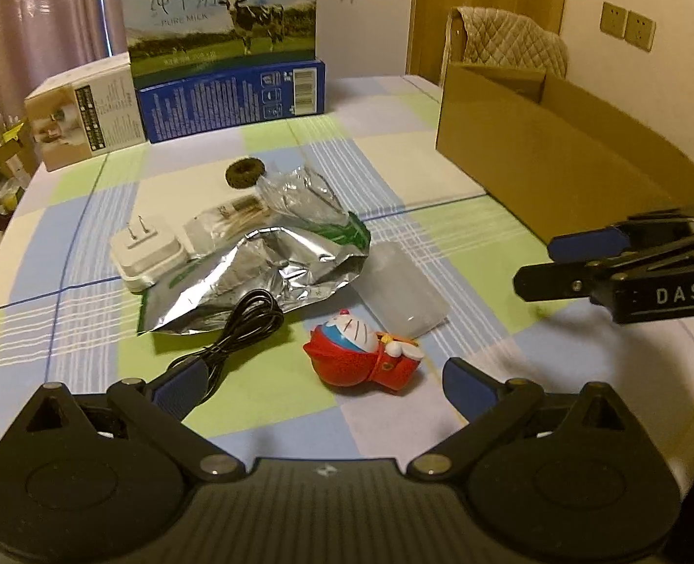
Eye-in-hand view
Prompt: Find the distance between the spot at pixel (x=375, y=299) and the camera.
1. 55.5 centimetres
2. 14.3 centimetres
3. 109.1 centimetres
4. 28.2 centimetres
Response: 4.

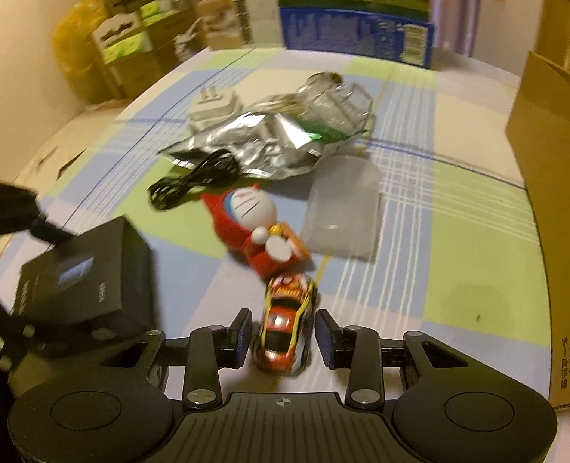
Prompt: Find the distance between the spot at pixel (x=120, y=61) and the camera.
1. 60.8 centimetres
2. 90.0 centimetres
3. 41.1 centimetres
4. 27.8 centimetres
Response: 2.

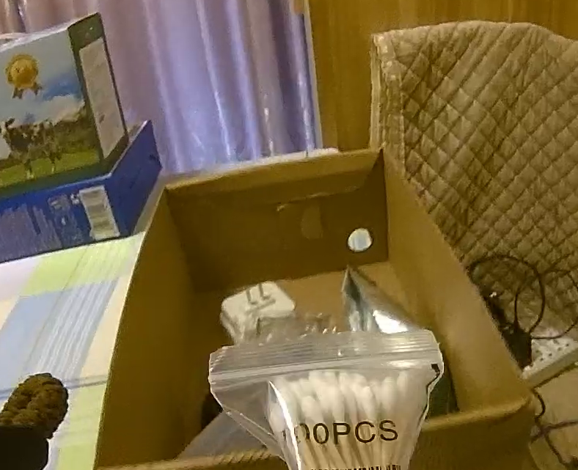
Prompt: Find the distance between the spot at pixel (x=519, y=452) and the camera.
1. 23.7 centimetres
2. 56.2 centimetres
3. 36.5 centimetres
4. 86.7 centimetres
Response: 1.

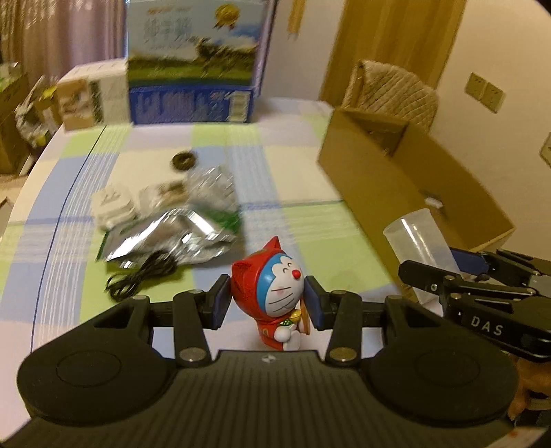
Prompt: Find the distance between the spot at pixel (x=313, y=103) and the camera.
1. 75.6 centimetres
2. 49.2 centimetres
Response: 1.

